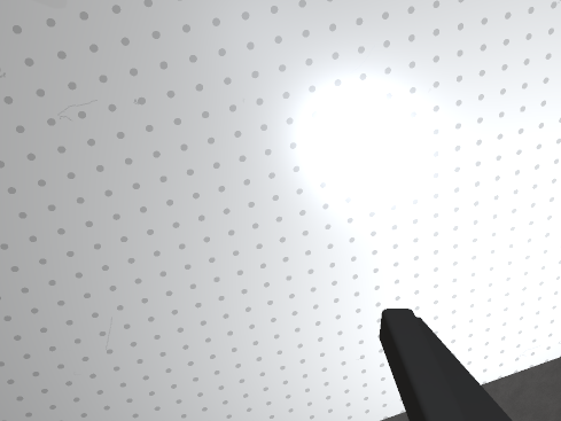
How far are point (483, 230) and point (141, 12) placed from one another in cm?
35.0

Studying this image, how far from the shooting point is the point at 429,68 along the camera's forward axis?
389 mm

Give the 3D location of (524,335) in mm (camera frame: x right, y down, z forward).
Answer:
(260, 133, 572)

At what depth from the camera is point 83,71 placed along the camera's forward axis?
1.043ft

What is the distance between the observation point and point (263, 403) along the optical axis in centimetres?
50.4

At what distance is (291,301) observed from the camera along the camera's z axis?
1.495ft

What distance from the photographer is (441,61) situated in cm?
38.9

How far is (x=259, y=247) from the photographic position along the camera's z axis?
16.51 inches

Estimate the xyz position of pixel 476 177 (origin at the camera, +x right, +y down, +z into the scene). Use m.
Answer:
(0.168, -0.029, 0.451)

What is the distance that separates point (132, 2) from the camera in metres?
0.308

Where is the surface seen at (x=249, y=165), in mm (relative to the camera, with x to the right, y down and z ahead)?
(-23, -33, 383)

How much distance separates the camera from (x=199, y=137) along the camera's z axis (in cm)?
36.1

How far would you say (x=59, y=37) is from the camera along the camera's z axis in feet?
0.999
